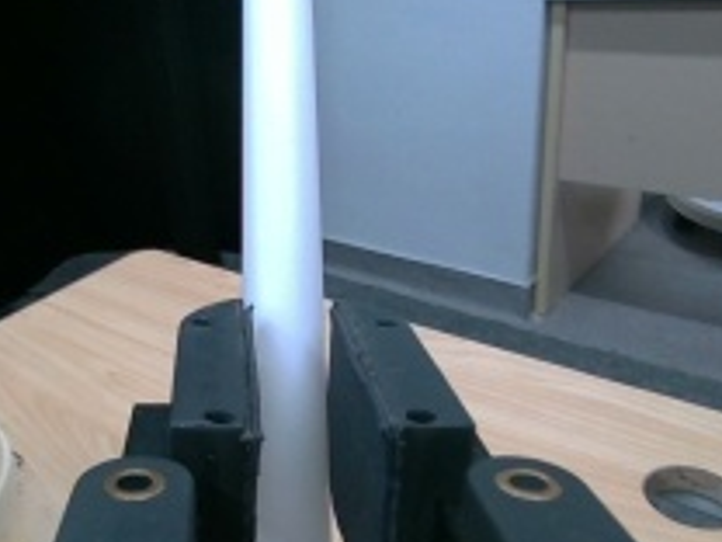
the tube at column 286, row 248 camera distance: 0.10 metres
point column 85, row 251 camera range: 1.75 metres
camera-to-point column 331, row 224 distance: 2.00 metres
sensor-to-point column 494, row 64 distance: 1.59 metres
